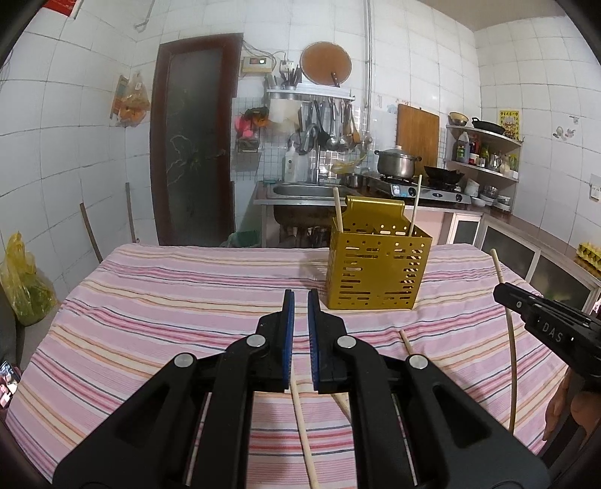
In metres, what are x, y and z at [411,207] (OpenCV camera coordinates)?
(0.603, -0.177, 1.149)

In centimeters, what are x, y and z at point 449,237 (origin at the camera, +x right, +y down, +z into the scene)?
(96.8, -1.5, 128.7)

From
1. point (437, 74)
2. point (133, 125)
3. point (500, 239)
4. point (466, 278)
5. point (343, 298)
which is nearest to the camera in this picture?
point (343, 298)

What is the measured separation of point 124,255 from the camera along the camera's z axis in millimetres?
430

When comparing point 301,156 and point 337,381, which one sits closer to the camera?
point 337,381

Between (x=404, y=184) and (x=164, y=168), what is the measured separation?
161.9cm

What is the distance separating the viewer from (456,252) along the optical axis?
0.55 meters

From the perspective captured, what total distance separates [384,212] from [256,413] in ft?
1.14

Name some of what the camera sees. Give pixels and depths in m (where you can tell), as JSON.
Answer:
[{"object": "gold perforated utensil holder", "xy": [376, 271], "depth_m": 0.330}, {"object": "long wooden chopstick", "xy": [512, 348]}, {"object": "sink", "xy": [301, 192]}, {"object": "table", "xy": [150, 301], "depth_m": 0.314}, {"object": "yellow bag", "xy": [21, 278]}, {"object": "pot", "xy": [396, 164], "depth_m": 1.239}]

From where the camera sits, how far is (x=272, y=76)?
1258mm

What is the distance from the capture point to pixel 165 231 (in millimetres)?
1599

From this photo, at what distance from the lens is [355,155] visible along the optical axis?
1.55 metres

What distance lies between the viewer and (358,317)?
331 millimetres

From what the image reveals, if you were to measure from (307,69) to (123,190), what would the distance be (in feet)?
5.23

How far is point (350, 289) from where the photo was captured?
342mm

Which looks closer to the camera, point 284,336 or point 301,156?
point 284,336

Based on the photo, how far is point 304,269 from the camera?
0.46 metres

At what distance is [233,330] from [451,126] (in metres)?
2.17
